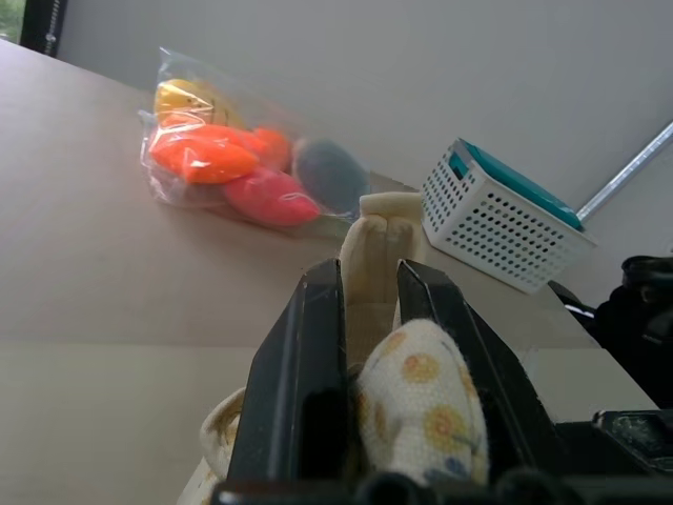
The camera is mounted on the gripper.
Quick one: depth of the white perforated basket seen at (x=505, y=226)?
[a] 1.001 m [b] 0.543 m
[b]
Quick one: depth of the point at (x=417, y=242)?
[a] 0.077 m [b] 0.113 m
[b]
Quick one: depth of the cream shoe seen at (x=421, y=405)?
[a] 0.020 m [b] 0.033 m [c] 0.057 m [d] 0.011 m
[c]
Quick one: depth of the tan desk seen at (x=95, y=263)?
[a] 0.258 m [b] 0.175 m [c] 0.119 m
[a]
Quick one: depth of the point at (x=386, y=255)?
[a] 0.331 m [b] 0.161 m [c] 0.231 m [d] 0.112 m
[d]
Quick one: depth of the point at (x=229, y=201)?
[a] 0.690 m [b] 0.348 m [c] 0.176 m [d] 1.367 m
[b]
